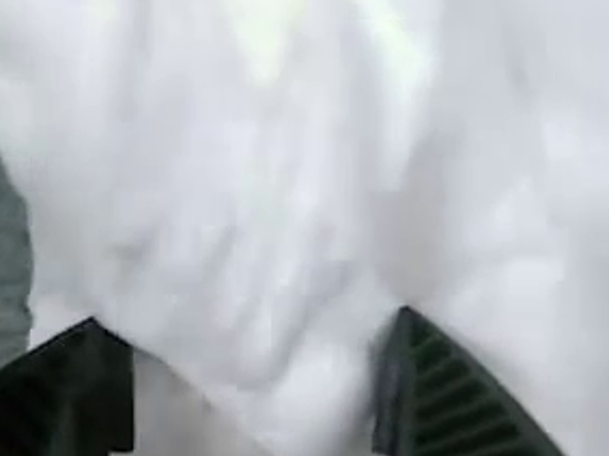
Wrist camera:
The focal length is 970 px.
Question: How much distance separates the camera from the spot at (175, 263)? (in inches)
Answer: Approximately 4.6 in

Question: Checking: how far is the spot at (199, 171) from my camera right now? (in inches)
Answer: Approximately 4.4 in

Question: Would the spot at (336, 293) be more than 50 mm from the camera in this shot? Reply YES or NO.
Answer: YES

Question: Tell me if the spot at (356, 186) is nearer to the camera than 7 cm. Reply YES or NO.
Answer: NO

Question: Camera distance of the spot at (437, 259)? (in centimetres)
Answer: Approximately 12.1 cm

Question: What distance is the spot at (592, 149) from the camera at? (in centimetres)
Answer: Approximately 11.7 cm

